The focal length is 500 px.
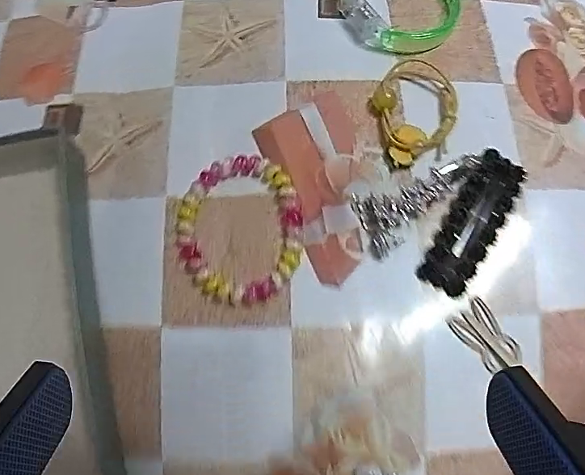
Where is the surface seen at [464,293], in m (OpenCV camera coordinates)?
(0.085, 0.028, 0.237)

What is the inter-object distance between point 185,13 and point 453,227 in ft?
0.66

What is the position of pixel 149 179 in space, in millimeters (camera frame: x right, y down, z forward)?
(-75, -30, 255)

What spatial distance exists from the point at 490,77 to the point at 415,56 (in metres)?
0.05

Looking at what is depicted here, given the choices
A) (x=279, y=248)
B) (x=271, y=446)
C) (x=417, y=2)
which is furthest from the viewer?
(x=417, y=2)

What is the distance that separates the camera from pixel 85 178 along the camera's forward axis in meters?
0.25

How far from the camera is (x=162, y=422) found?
0.23 m

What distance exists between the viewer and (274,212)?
9.84 inches

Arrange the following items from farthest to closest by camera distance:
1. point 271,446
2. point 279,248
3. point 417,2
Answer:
point 417,2, point 279,248, point 271,446

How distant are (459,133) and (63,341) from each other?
0.23 metres

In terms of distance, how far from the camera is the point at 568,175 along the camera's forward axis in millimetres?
253

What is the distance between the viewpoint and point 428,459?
0.22m

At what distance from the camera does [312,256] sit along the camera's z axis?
0.803ft

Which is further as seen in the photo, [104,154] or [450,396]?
[104,154]

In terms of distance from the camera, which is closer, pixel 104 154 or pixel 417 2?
pixel 104 154

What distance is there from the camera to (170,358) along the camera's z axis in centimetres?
23.3

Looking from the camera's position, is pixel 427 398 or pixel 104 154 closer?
pixel 427 398

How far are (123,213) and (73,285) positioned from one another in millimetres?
52

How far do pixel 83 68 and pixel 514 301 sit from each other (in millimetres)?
277

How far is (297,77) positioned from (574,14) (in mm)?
204

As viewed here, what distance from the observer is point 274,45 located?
27.4cm

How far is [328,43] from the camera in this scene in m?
0.27

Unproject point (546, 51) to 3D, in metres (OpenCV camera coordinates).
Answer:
(0.163, -0.117, 0.274)
